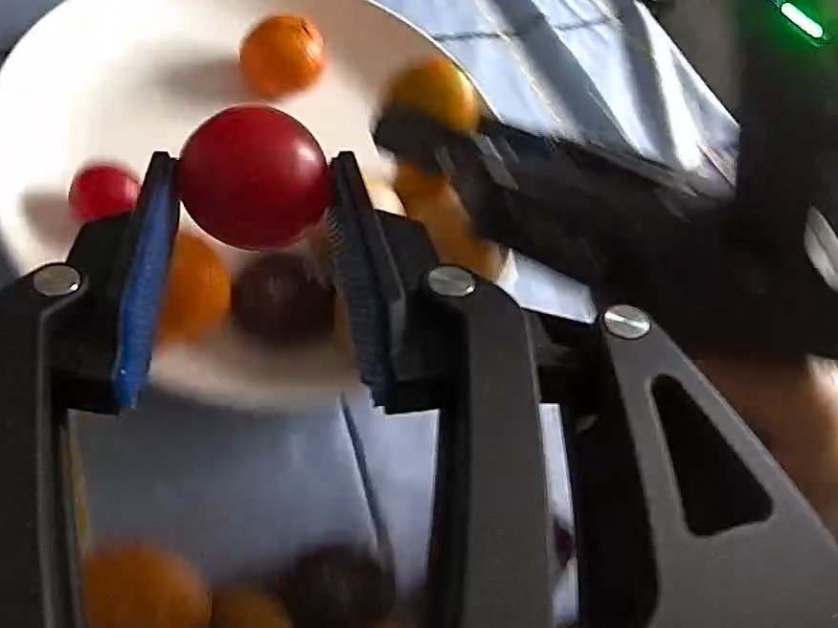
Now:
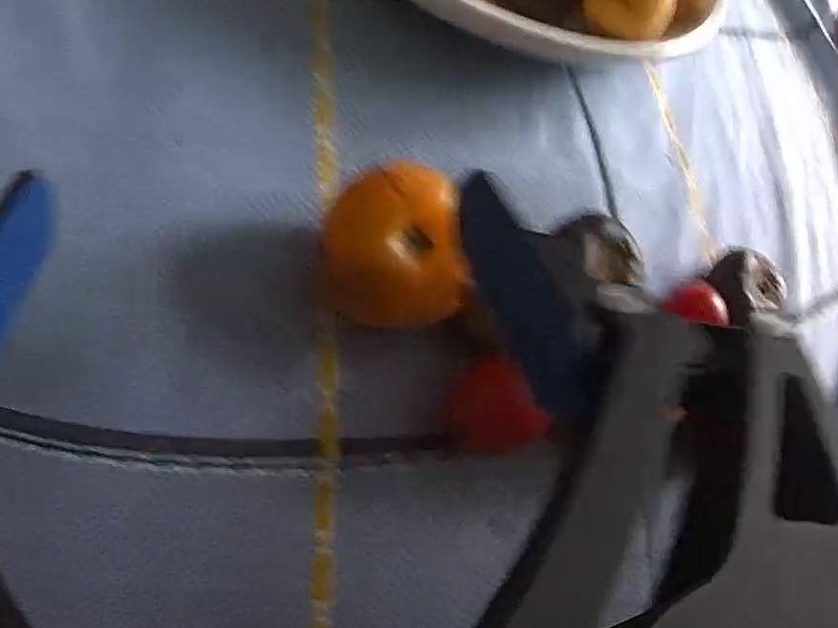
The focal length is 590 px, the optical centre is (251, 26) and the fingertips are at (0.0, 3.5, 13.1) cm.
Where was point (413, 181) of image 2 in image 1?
[140, 567]
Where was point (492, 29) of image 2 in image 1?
[227, 400]
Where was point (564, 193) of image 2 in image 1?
[318, 508]
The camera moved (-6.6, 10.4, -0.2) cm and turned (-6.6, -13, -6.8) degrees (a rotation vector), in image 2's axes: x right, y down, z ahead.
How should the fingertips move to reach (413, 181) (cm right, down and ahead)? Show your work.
Match in image 1: (140, 567)
Lens distortion: too large to triangulate
Estimated depth ~ 13.9 cm
Right of the camera ~ 4.0 cm
Down from the camera ~ 3.9 cm
From the fingertips = (right, down, depth) - fingertips = (4.0, 3.9, 13.9) - (0.0, 3.5, 13.1) = (4.0, 0.4, 0.8) cm
Would closing now pinch that exact spot? maybe
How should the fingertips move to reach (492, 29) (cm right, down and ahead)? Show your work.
Match in image 1: (227, 400)
Lens distortion: too large to triangulate
Estimated depth ~ 18.8 cm
Right of the camera ~ 8.2 cm
Down from the camera ~ 0.1 cm
From the fingertips = (right, down, depth) - fingertips = (8.2, 0.1, 18.8) - (0.0, 3.5, 13.1) = (8.2, -3.4, 5.7) cm
Would closing now pinch that exact spot? no
